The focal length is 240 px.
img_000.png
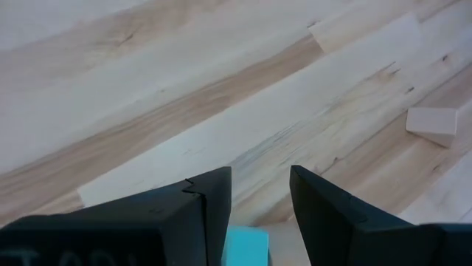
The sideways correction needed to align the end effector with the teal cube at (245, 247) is five millimetres to the left.
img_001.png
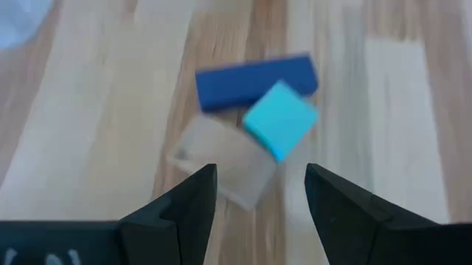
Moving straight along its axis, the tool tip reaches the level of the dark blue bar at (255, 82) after fifty-eight millimetres.
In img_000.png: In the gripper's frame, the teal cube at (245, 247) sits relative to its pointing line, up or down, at eighty-one millimetres down.
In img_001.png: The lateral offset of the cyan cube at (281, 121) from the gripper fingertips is fourteen millimetres to the right.
